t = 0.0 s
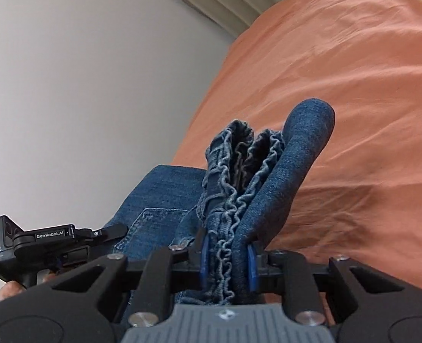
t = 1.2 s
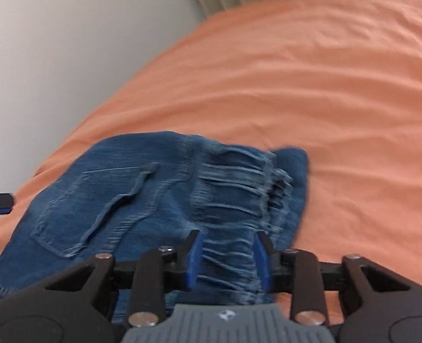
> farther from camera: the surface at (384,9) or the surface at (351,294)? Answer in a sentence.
Out of the surface at (384,9) and the surface at (351,294), the one further from the camera is the surface at (384,9).
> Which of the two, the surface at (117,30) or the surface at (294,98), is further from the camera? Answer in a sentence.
Between the surface at (117,30) and the surface at (294,98), the more distant from the lens is the surface at (117,30).
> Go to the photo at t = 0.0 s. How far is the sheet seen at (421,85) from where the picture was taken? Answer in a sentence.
From where the picture was taken, the sheet seen at (421,85) is about 9.1in away.
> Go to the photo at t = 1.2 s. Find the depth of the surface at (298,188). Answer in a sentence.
The surface at (298,188) has a depth from the camera of 8.7in.
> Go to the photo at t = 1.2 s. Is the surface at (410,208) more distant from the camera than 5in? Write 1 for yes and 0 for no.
1
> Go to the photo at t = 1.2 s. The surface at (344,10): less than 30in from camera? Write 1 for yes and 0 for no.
1
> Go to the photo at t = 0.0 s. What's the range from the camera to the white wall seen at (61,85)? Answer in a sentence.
The z-distance from the camera to the white wall seen at (61,85) is 44.0in.
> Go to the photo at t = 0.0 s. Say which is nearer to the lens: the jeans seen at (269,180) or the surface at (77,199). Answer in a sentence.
Between the jeans seen at (269,180) and the surface at (77,199), the one closer to the camera is the jeans seen at (269,180).
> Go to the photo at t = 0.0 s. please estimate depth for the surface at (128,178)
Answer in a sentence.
The distance from the camera to the surface at (128,178) is 47.8in.
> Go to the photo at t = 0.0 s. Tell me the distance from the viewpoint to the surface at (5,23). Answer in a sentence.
In camera coordinates, the surface at (5,23) has a depth of 39.0in.
